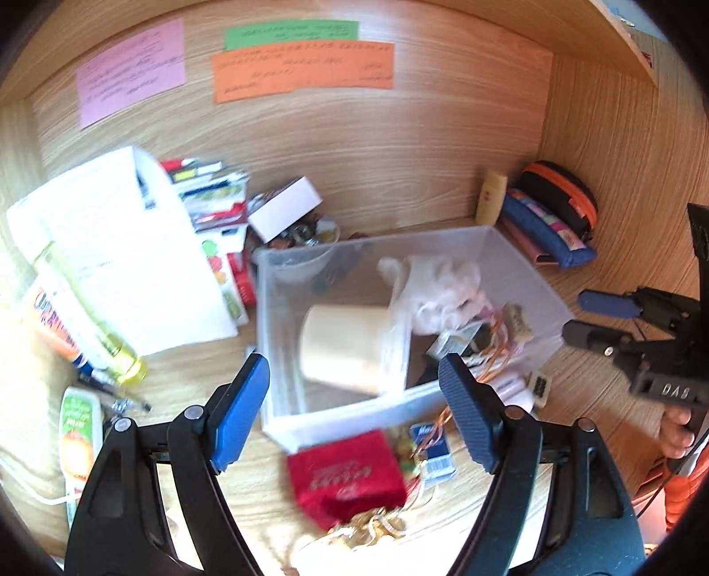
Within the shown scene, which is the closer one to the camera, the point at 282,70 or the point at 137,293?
the point at 137,293

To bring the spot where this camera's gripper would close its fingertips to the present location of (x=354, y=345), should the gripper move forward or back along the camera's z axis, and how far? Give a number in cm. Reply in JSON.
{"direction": "forward", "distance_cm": 2.6}

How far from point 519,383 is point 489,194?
317mm

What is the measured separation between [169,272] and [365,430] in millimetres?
204

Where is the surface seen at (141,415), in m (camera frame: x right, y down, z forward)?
(-0.211, 0.127, 0.185)

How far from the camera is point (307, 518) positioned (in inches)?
5.61

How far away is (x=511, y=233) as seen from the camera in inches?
16.11

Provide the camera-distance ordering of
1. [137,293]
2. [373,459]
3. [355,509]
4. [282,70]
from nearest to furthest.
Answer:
1. [355,509]
2. [373,459]
3. [137,293]
4. [282,70]

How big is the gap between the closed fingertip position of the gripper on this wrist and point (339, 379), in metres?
0.037

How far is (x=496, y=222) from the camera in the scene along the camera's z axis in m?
0.431

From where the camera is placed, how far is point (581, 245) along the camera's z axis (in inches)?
12.19

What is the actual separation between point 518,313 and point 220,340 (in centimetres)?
30.4

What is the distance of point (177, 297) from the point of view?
212 mm

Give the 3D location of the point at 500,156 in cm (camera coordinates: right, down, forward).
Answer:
(25.0, -22.3, 37.9)

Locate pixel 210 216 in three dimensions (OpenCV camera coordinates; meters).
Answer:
(-0.115, -0.057, 0.191)

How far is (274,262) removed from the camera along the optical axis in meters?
0.252

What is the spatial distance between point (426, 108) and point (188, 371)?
1.381ft

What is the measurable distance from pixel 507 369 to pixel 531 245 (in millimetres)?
274

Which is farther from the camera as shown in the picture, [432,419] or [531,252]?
[531,252]

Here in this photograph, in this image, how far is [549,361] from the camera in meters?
0.234

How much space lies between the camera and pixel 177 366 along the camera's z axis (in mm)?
233

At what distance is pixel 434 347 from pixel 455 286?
0.050 metres

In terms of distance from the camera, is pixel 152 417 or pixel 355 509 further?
pixel 152 417

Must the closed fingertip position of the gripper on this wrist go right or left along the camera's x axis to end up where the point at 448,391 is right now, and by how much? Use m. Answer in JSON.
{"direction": "right", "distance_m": 0.038}

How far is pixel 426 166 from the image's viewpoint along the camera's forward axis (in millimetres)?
358

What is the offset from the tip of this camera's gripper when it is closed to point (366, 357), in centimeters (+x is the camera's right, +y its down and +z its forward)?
(0.7, 0.6, 2.2)

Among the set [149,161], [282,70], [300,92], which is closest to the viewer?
[149,161]
